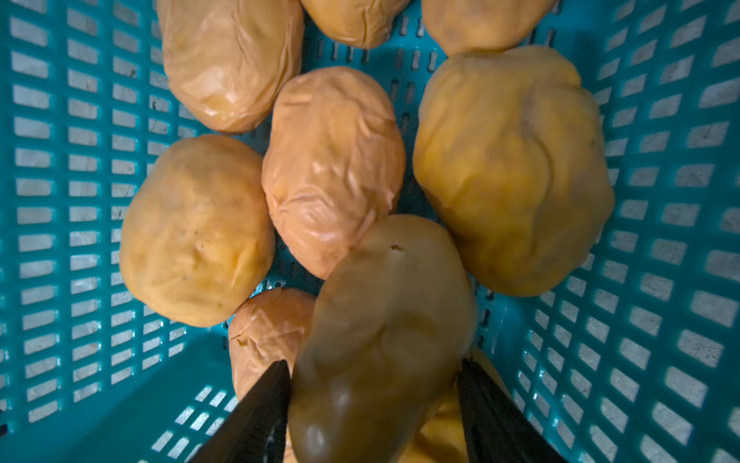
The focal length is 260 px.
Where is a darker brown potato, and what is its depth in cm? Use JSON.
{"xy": [385, 321], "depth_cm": 8.2}
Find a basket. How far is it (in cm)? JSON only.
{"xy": [80, 200], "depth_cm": 11.9}
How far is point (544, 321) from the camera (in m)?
0.14
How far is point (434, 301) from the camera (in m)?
0.09
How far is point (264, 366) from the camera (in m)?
0.12
